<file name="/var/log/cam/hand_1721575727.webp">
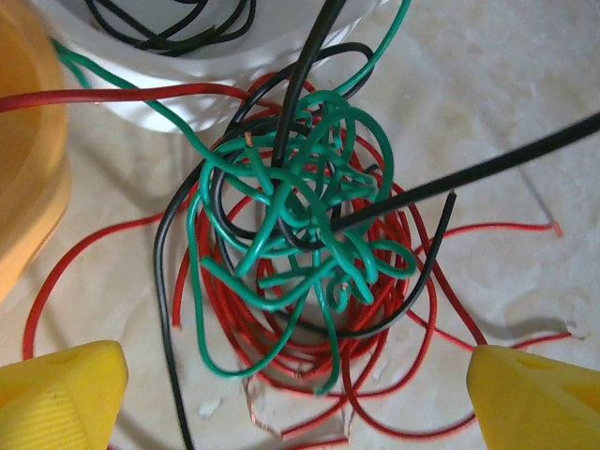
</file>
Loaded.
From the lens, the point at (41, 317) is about 0.139 metres away.
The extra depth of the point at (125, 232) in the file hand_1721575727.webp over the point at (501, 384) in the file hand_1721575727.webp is 0.075 metres.
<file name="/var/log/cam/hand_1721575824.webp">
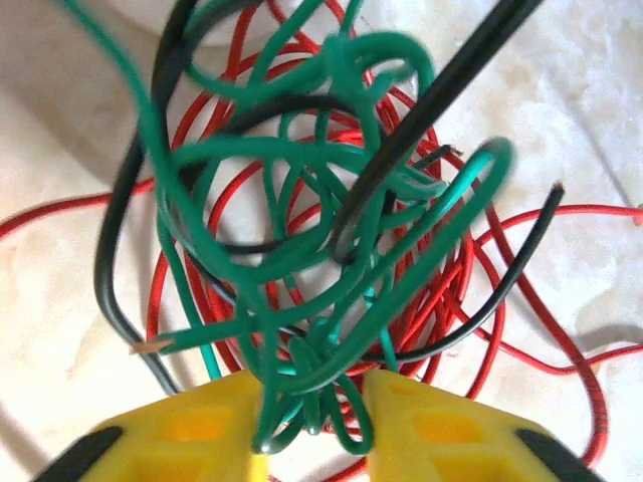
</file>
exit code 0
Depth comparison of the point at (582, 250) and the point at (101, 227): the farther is the point at (582, 250).
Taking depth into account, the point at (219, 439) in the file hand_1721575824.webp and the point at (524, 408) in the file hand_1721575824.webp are 0.143 metres apart.
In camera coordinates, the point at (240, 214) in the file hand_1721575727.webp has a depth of 0.174 metres.
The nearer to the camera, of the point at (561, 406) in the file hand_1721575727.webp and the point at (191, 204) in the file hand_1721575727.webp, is the point at (561, 406) in the file hand_1721575727.webp.
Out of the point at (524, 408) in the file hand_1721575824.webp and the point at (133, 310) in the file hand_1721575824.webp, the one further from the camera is the point at (524, 408) in the file hand_1721575824.webp.
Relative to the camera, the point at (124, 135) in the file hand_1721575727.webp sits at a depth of 0.166 metres.
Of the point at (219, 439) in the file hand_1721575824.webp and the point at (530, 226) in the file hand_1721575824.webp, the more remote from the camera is the point at (530, 226) in the file hand_1721575824.webp.
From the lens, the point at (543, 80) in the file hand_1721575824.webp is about 0.203 metres away.
